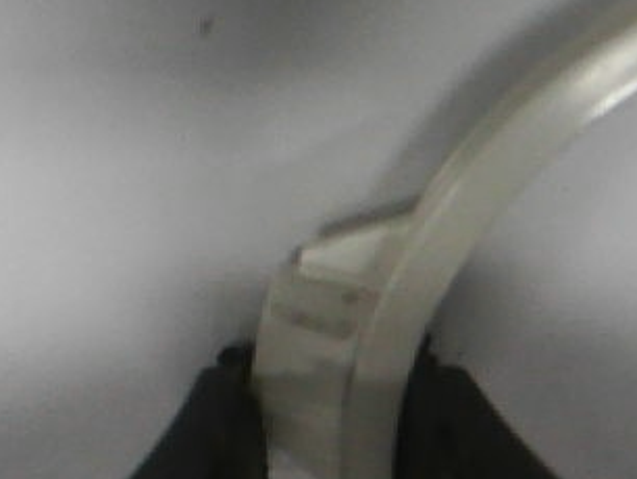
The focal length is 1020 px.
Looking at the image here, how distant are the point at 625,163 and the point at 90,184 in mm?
65

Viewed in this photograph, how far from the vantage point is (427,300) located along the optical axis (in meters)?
0.114

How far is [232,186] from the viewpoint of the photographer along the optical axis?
121 mm

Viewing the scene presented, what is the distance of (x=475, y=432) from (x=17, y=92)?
0.063m

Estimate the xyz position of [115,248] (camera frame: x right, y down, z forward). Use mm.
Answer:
(-24, 1, 121)

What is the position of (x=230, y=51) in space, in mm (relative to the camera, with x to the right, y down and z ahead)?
(-10, -22, 117)

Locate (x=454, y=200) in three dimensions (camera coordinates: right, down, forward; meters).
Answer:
(0.015, -0.004, 0.110)

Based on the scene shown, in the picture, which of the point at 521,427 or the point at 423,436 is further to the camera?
the point at 521,427

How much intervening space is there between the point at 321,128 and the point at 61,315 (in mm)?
38

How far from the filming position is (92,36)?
0.115 m

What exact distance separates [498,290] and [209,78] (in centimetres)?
4.5

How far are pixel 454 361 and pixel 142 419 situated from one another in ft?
0.130

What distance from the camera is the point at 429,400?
111 millimetres

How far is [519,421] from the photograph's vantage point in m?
0.133

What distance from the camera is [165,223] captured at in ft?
0.398

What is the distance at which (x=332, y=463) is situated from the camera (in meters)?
0.120

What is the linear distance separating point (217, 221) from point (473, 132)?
3.2cm

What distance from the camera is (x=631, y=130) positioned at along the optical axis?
125mm

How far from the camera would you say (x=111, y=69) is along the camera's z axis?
0.116 m
